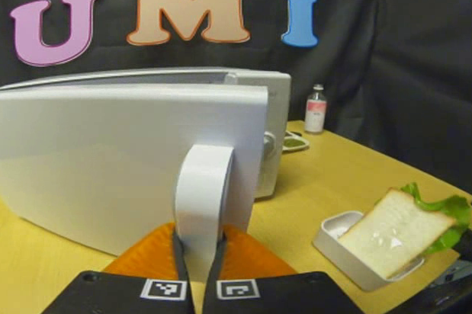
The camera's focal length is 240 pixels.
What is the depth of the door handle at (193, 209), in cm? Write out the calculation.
True size ≈ 2.3 cm
Edges: (175, 206), (224, 215)
Size in pixels = √((224 − 175)² + (215 − 206)²) = 50 px
Distance = focal length × true size / size in pixels = 240 × 2.3 / 50 = 11.0 cm
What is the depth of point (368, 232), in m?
0.202
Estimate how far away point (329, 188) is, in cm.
39.3
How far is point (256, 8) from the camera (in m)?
0.643
